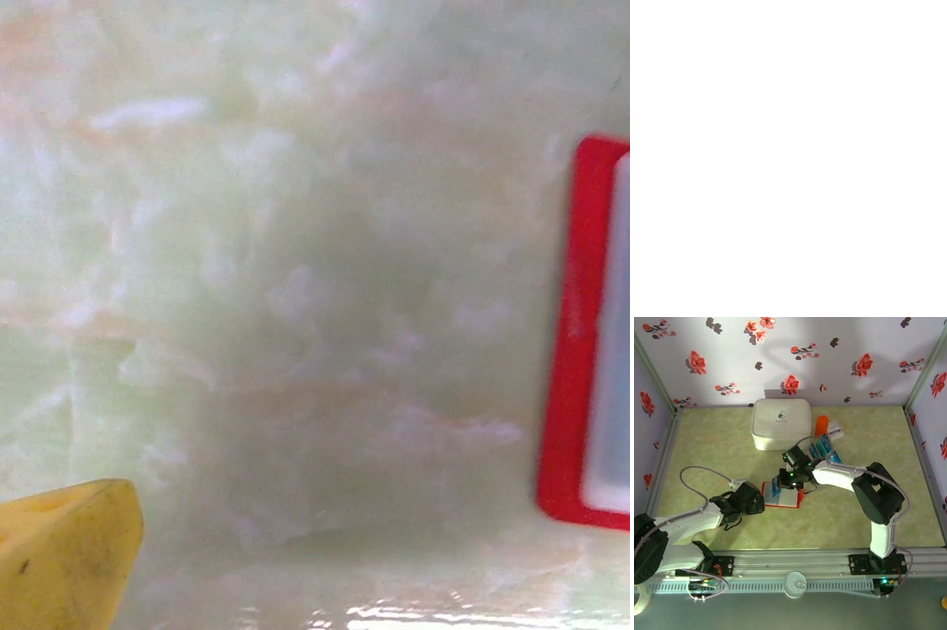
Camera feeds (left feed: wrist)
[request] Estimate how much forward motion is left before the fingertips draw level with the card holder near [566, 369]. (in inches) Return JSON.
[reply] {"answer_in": 1.8}
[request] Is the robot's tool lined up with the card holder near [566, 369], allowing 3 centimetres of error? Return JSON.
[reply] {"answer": false}
